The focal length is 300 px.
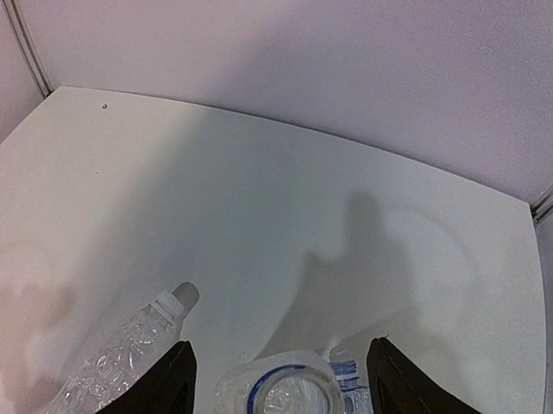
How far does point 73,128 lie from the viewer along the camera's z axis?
0.47 meters

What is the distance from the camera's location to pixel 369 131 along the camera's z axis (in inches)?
17.96

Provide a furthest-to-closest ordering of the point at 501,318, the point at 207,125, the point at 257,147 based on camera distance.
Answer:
the point at 207,125 > the point at 257,147 > the point at 501,318

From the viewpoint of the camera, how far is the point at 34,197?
1.245ft

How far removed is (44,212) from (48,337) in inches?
7.96

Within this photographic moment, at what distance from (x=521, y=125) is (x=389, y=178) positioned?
0.782 ft

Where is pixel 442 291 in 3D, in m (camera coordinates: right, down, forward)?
(0.211, 0.109, 0.327)

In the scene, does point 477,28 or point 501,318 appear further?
point 501,318

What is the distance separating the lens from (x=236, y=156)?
0.44 m

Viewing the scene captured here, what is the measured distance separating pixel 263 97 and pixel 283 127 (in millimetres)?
61

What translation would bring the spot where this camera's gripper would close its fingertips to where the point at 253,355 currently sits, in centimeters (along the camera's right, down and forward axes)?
(-2.7, 10.4, 18.8)

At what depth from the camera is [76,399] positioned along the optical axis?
226 millimetres

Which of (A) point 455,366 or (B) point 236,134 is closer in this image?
(A) point 455,366

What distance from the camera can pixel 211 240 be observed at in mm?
358

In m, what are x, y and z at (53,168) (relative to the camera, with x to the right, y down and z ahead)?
(-0.399, -0.066, 0.415)

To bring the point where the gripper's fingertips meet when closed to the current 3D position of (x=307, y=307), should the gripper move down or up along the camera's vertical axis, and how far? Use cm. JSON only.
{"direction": "down", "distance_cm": 6.1}

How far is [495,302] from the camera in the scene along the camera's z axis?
12.41 inches

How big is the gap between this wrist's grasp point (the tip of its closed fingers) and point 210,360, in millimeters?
224

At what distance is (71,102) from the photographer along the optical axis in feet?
1.74

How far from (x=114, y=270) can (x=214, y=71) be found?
1.129 ft

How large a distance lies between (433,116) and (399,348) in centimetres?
32.8

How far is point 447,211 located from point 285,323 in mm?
292

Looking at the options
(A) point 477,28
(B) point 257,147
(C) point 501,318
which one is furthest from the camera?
(B) point 257,147

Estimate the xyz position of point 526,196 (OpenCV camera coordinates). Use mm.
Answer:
(474, -18, 422)

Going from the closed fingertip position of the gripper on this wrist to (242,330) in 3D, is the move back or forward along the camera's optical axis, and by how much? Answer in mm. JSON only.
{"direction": "forward", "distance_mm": 203}

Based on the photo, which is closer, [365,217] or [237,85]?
[365,217]

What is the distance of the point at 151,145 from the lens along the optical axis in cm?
45.0
